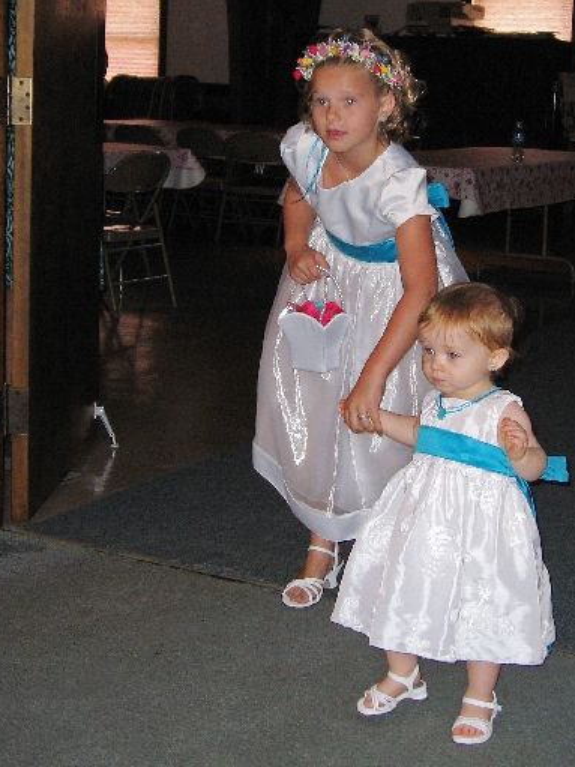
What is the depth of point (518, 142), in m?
7.34
